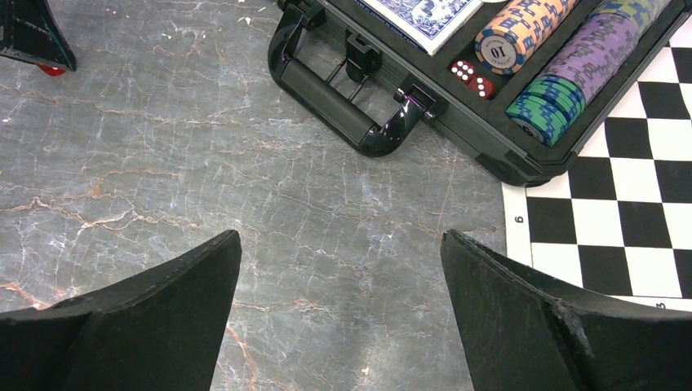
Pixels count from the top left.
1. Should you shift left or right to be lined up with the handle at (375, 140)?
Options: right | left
right
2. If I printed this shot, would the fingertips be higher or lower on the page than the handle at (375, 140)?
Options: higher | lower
lower
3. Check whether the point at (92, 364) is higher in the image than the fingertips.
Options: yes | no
no
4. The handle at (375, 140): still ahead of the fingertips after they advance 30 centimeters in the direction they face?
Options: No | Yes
No
